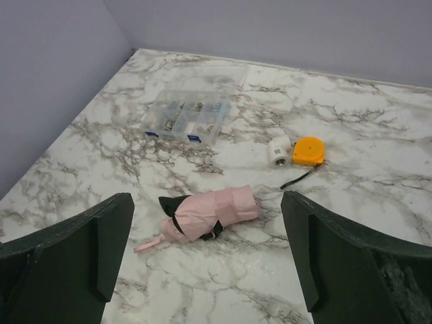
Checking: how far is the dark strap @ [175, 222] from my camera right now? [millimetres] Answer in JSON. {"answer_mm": 463}
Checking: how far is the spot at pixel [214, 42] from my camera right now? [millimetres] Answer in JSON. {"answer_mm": 743}
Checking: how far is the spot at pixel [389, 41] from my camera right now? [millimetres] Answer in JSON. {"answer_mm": 505}
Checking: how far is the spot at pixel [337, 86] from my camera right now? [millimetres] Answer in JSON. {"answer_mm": 598}
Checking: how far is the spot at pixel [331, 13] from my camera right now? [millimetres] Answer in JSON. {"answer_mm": 514}
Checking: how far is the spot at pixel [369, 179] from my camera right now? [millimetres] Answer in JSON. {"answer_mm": 468}
